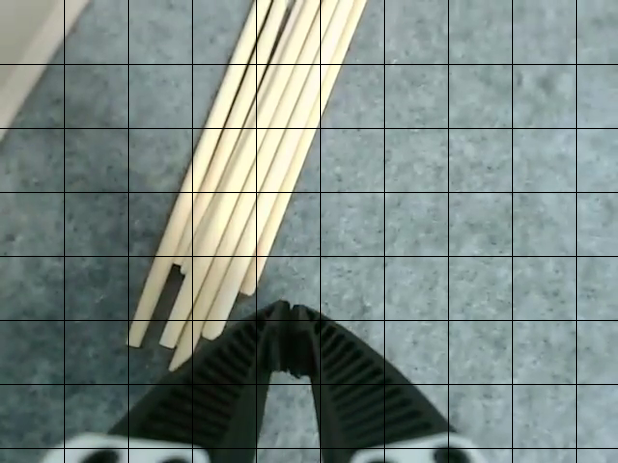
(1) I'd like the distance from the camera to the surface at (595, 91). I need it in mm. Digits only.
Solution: 174
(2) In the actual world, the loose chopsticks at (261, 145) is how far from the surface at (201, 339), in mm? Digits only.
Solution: 69
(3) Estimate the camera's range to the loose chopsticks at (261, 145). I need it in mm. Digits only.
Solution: 154
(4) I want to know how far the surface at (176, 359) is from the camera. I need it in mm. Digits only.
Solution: 135
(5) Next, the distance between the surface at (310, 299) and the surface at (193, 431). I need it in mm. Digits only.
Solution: 69
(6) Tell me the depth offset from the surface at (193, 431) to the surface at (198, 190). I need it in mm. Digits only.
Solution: 69
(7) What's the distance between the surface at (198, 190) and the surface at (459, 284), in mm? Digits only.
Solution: 95
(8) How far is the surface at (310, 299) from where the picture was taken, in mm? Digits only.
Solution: 144
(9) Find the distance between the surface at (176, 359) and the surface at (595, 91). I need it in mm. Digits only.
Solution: 186
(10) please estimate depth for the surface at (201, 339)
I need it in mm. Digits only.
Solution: 138
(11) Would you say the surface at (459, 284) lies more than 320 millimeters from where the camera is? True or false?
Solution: false
